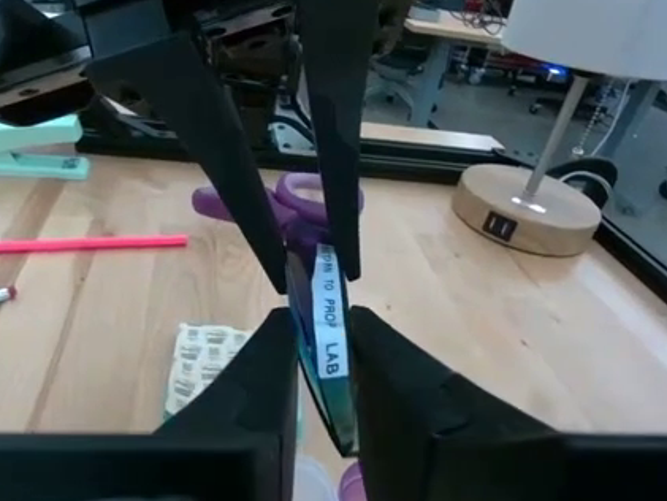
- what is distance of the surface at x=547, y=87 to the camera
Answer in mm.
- The camera is separated from the surface at x=547, y=87 by 4311 mm.
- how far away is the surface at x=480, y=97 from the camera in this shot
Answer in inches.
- Along the camera's viewing axis, the surface at x=480, y=97 is 163.5 in out.
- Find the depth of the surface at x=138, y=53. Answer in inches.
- Along the camera's viewing axis, the surface at x=138, y=53 is 4.7 in out.
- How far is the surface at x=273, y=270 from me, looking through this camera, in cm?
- The range from the camera to the surface at x=273, y=270 is 14.5 cm.
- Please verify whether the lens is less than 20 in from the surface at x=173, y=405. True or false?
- True.
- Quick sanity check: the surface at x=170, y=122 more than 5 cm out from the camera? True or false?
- True.
